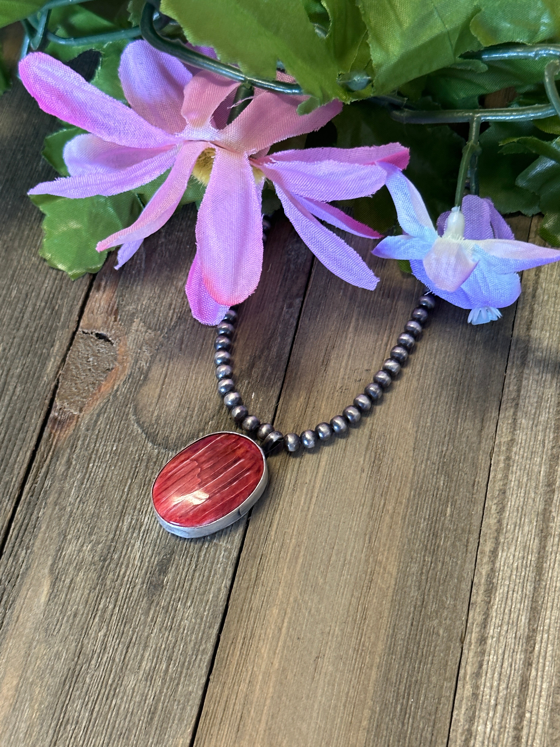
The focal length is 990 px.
Between the flower petal seen at (86, 104) and the oval pendant, the one closer to the camera is the flower petal.
The silver bezel setting has a depth from the camera of 315 mm.
The z-distance from the camera to the point at (436, 83) is 297 mm.
